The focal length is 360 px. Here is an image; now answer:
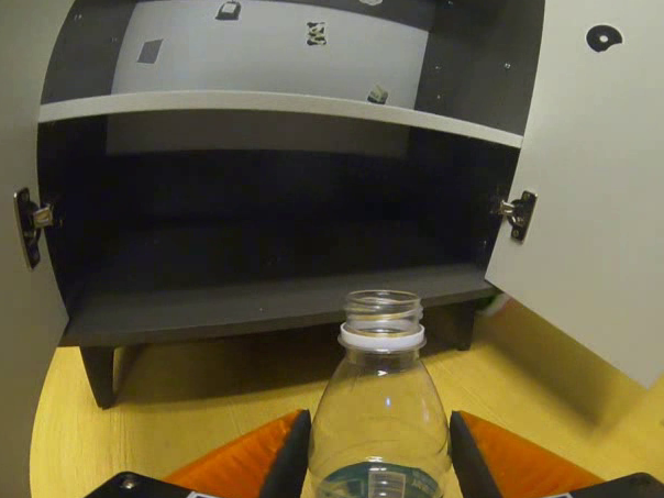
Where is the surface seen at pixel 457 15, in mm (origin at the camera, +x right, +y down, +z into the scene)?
(172, -410, 400)

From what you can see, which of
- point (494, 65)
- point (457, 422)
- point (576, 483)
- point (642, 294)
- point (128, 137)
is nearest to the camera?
point (576, 483)

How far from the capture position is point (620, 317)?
0.696 feet

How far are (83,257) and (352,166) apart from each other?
1.266 ft

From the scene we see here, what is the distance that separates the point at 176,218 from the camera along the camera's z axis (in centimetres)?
46.3

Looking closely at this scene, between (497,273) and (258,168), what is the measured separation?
345 mm

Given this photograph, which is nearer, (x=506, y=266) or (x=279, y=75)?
(x=506, y=266)

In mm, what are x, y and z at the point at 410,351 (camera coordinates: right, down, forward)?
(29, 43, 123)

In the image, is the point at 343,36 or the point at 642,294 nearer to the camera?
the point at 642,294

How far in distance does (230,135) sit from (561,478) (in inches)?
19.66

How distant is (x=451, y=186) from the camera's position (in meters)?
0.424

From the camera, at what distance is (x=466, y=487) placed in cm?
9.2

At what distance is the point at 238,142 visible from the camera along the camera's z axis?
45.0 centimetres

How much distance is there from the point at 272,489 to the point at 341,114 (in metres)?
0.246

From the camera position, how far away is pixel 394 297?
0.436 ft

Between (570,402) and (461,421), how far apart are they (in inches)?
12.39

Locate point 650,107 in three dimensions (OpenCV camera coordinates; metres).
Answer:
(0.249, -0.140, 0.173)

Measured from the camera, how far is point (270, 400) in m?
0.319

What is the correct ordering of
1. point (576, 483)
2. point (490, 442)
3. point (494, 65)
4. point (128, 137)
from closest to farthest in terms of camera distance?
point (576, 483) < point (490, 442) < point (494, 65) < point (128, 137)

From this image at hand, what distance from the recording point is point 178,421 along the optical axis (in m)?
0.278

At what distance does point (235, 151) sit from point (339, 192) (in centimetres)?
16.9

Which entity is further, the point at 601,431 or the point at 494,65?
the point at 494,65

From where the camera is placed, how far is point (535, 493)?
6.6cm
